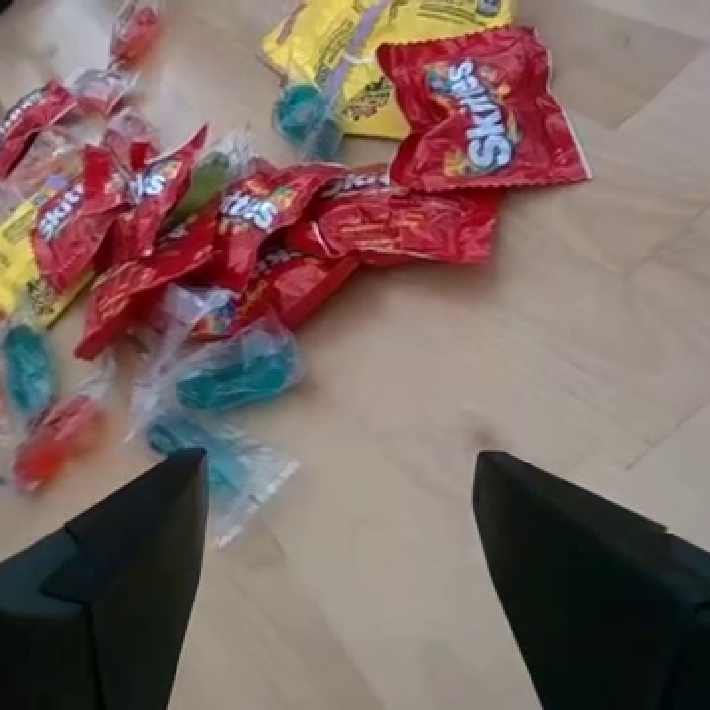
If this photo were printed on clear film and viewed from the back, would the yellow packet at pixel 306,42 be on the left or right of the red packet at pixel 48,101?
A. right
B. left
B
Suppose someone exchanges the positions of the red packet at pixel 48,101 and the yellow packet at pixel 306,42; where would the red packet at pixel 48,101 sit relative to the yellow packet at pixel 306,42 in the photo, right or left?
A. left
B. right
B
